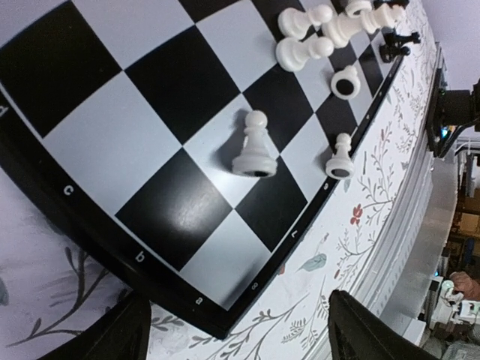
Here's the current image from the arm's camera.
> How far away along the pointing direction is the board located at [127, 97] from the gripper fingertips? A rough figure will do.
1 cm
> What left/right and up/down correction puts the board located at [127, 97] dead ahead of the jaws? A rough figure will do.
3 cm left and 8 cm up
> Is the tool tip closer to the white pawn located at [295, 22] or the black pawn located at [388, 52]?
The white pawn
